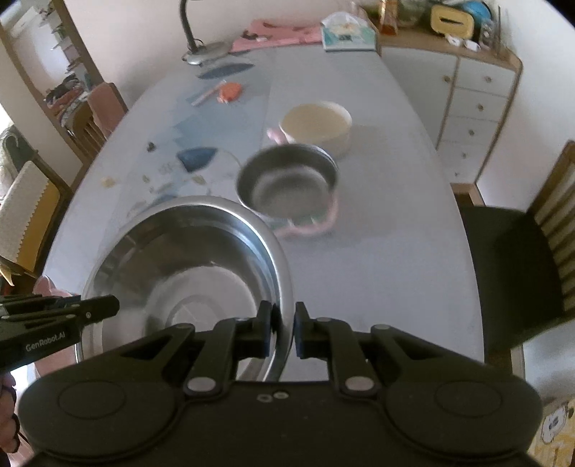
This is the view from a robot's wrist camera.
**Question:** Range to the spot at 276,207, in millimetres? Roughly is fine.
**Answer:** 354 millimetres

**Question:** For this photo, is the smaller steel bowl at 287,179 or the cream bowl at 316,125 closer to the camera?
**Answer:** The smaller steel bowl

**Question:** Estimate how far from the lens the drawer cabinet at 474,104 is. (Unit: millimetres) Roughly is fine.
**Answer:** 735 millimetres

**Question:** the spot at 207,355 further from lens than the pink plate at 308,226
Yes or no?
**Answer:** No

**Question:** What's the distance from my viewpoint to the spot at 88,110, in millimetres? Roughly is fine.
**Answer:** 889 millimetres

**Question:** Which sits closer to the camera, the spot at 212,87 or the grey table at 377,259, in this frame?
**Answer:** The grey table at 377,259

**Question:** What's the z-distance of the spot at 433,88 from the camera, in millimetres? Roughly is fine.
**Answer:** 725 millimetres

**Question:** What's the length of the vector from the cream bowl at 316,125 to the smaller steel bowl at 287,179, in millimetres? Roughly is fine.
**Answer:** 144 millimetres

